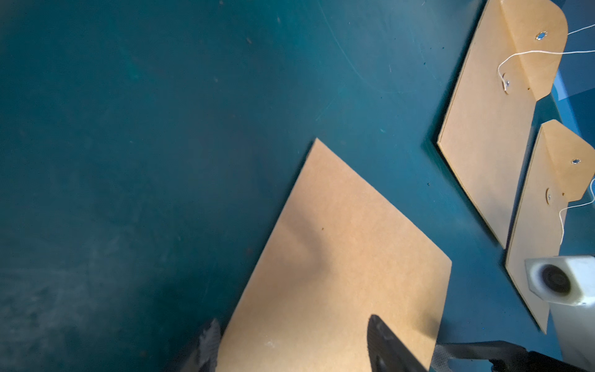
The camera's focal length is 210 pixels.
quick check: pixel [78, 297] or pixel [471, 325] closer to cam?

pixel [78, 297]

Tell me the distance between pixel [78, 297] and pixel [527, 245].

around 426 mm

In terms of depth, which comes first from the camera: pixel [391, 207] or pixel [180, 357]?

pixel [180, 357]

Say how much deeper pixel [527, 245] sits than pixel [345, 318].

around 135 mm

